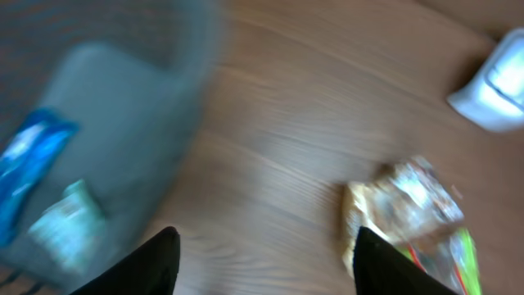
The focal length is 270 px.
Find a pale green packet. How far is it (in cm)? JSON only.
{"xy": [68, 230], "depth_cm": 40.3}
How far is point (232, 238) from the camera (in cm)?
44.6
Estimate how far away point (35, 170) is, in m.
0.385
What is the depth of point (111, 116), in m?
0.436
